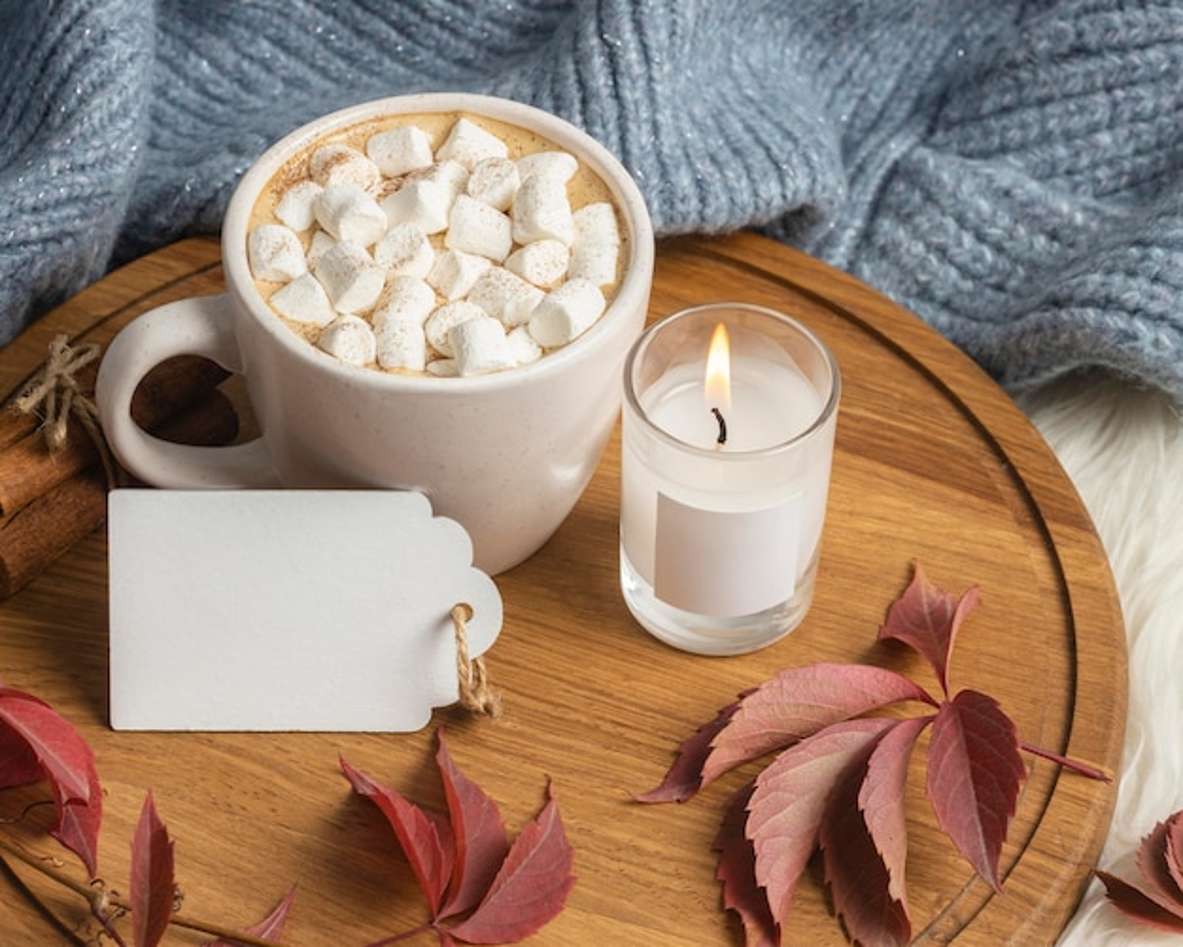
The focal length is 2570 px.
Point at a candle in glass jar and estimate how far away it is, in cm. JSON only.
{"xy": [724, 475], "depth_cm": 57.0}
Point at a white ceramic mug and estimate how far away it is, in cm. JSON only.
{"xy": [388, 414], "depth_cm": 55.9}
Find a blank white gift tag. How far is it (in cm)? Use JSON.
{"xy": [286, 611], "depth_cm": 58.6}
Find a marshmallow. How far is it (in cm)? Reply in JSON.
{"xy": [594, 244], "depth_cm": 58.4}
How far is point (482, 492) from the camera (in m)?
0.584
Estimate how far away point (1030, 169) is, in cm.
72.3
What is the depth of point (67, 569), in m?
0.623
